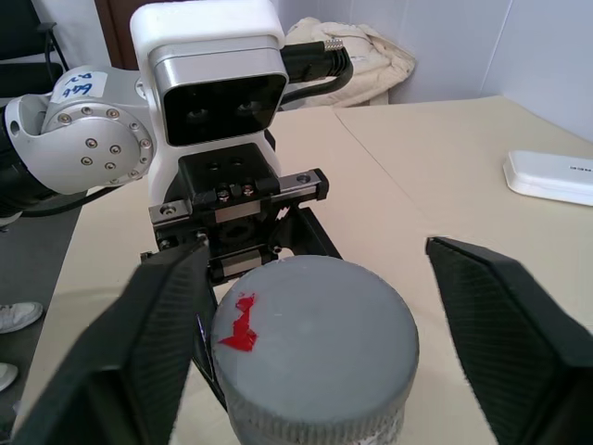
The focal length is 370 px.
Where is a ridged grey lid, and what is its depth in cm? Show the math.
Location: (315, 348)
Opposite edges: (211, 349), (419, 349)
Span in pixels = 419 − 211 = 208 px
True span ≈ 4.8 cm
Distance = focal length × true span ÷ span in pixels = 370 × 4.8 ÷ 208 = 8.5 cm
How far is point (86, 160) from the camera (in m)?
0.209
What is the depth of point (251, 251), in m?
0.168
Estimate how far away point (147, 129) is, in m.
0.209
